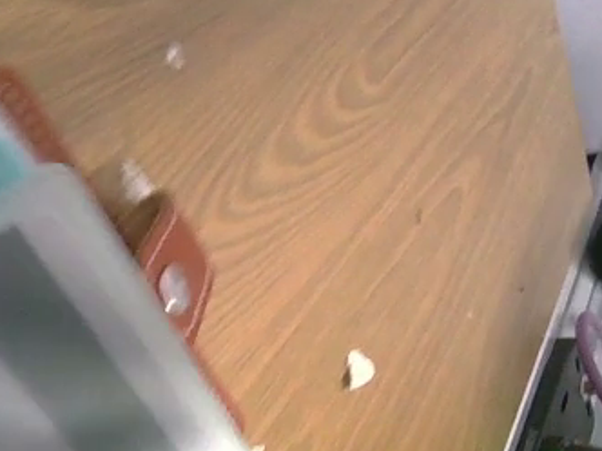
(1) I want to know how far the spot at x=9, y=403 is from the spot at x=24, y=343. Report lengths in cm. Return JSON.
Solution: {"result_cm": 1.2}
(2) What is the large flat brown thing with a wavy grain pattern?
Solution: It is a wood-grain tabletop.
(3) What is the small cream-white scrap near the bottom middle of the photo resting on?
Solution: On the wooden surface.
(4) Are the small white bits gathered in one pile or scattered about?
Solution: They are scattered about.
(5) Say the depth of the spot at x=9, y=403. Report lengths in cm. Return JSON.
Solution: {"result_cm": 10.4}
